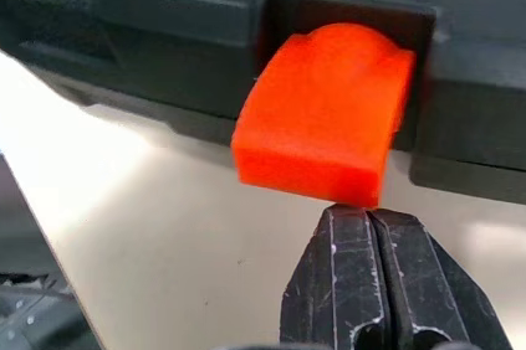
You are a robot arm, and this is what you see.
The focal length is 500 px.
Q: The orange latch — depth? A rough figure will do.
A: The orange latch sits about 8cm away.
